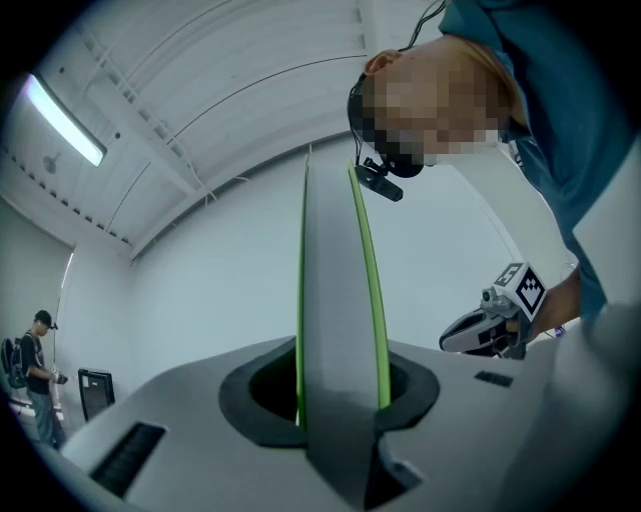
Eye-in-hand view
greater camera distance (the spot at 198,223, the spot at 278,242) = the spot at 198,223
depth difference (the spot at 289,151 farther than the spot at 457,231) = 608 mm
camera range to the spot at 340,159 = 1060 mm
straight-line distance the spot at 268,229 to the spot at 198,223 = 923 mm
the spot at 268,229 camera range = 952 mm
the spot at 209,285 camera depth = 903 mm
point-to-point distance the spot at 209,285–the spot at 340,159 = 1341 mm
